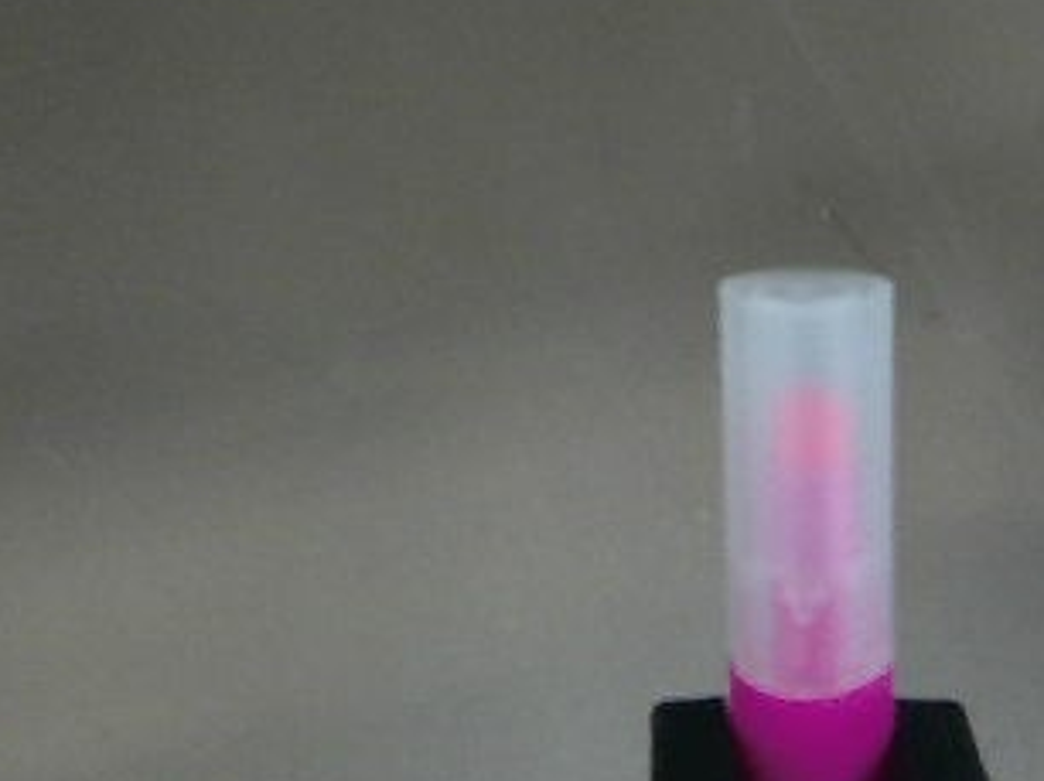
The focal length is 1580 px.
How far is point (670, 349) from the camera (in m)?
0.221
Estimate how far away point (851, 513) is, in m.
0.140
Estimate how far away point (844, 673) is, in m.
0.141
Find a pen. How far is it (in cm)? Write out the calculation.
Location: (806, 335)
Edge pixels: (731, 656), (892, 656)
Size in the image = 892 - 731 = 161 px
Real size: about 1.5 cm
Depth = focal length * real size / size in the image = 1580 * 1.5 / 161 = 14.7 cm
